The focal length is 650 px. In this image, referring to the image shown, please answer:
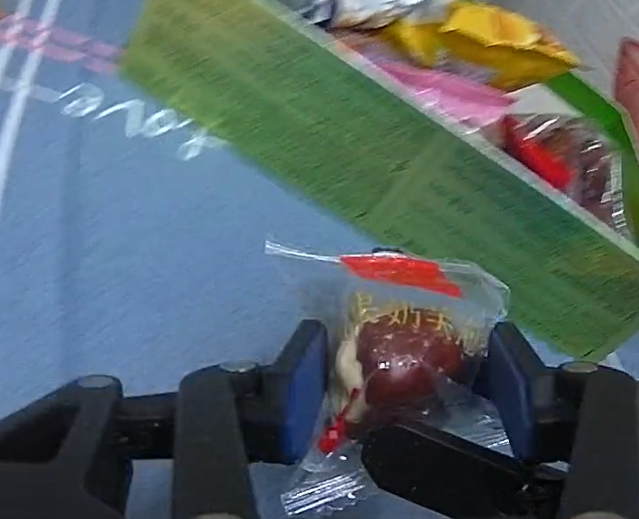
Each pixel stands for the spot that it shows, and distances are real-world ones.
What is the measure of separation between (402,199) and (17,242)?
155 millimetres

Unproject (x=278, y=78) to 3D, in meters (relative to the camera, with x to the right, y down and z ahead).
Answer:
(-0.017, -0.071, 0.251)

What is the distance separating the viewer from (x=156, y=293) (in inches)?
8.34

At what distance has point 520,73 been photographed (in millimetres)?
299

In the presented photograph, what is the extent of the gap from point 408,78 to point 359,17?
0.048 metres

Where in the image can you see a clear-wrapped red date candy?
(406, 358)

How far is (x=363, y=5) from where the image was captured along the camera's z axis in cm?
29.4

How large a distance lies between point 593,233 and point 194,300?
0.163m

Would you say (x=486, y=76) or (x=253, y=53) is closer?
(x=253, y=53)

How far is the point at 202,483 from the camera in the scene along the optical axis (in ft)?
0.241

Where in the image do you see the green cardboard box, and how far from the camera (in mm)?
(393, 148), 256 mm

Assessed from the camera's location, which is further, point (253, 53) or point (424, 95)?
point (424, 95)

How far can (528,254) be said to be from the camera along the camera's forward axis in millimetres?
272

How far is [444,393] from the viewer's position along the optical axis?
0.454 feet

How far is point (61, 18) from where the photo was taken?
0.896 ft

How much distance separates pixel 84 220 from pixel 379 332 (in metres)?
0.122

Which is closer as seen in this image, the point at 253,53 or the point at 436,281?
the point at 436,281

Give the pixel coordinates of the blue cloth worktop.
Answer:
(44, 253)

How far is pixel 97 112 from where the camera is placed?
0.821ft

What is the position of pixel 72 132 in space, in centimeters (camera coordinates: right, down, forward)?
(-9.7, -4.7, 23.5)
